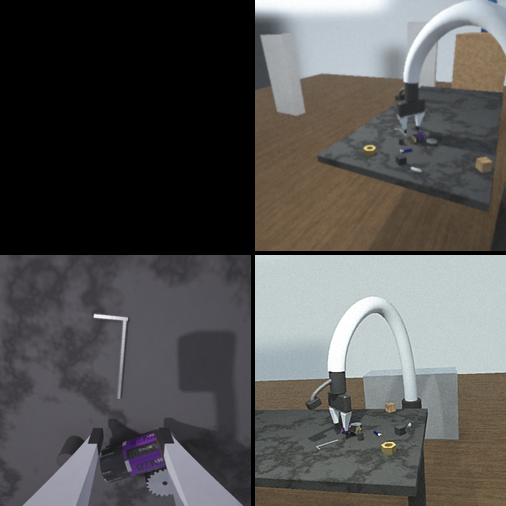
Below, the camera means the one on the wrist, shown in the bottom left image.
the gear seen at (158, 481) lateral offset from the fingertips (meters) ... right: 0.035
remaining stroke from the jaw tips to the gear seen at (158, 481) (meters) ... 0.014
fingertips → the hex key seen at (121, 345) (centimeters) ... 7.8
